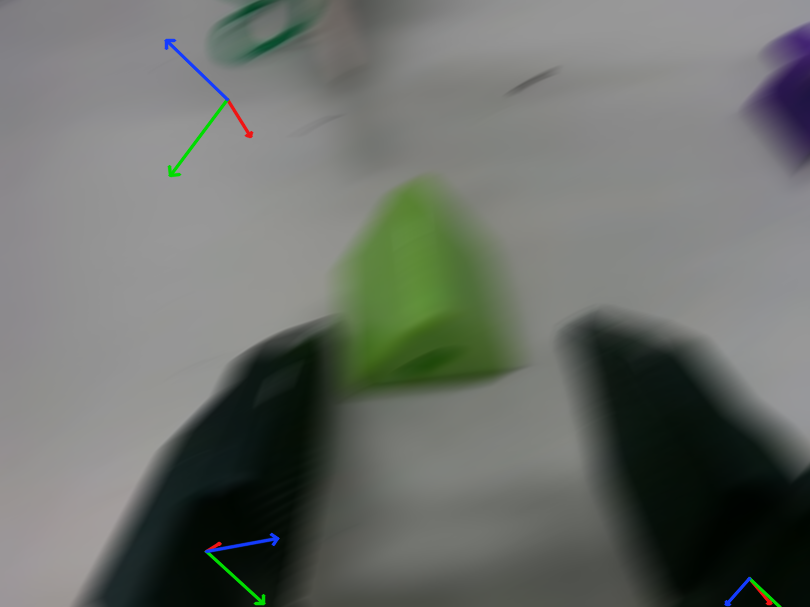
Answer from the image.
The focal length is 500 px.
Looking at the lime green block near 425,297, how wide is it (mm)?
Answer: Roughly 32 mm.
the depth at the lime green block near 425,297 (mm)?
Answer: The camera is 81 mm from the lime green block near 425,297.
